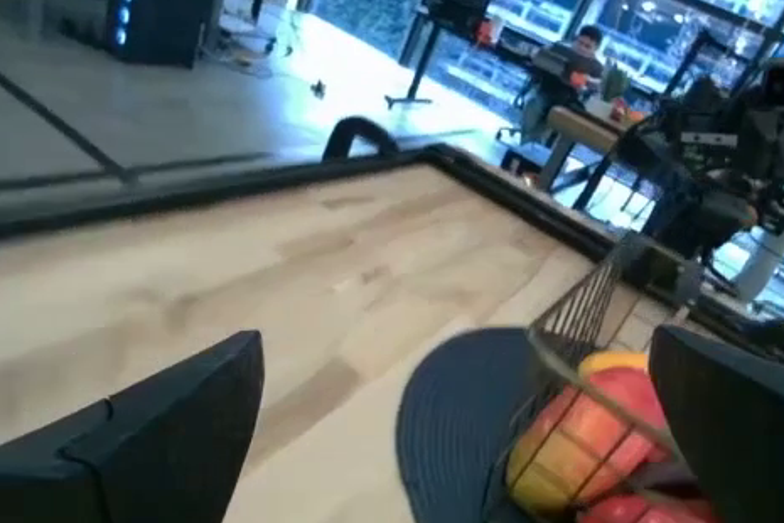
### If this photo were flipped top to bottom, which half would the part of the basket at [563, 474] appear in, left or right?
right

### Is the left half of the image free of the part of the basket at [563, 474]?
yes

